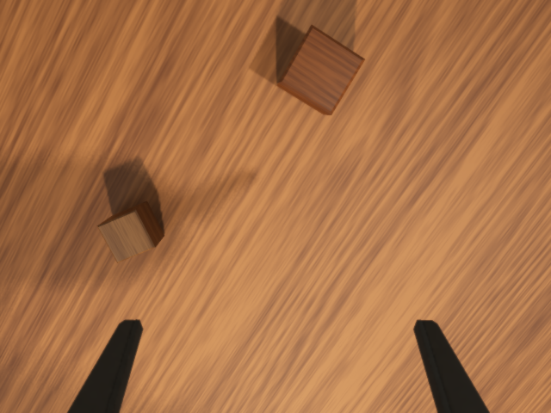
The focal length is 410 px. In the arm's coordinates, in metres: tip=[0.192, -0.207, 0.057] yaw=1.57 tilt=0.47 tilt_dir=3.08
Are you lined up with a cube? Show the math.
Cube: pixel (320, 71)
Where the gripper would land: (272, 228)
Offset right in the image ≈ 0.023 m
Offset up in the image ≈ 0.086 m
Image right, in the arm's axes = (cos(yaw), sin(yaw)) = (cos(1.57), sin(1.57)) = (0.001, 1.000)
Image up, in the arm's axes = (-sin(yaw), cos(yaw)) = (-1.000, 0.001)
Move = offset right × image right + offset up × image up = 0.023 × (0.001, 1.000) + 0.086 × (-1.000, 0.001) = (-0.086, 0.023) m
New position = tip + move = (0.192, -0.207) + (-0.086, 0.023) = (0.106, -0.184) m
Distance to move = √((-0.086)² + 0.023²) = 0.089 m
Lined up (within 0.02 m)? 0.089 ≥ 0.02, so no
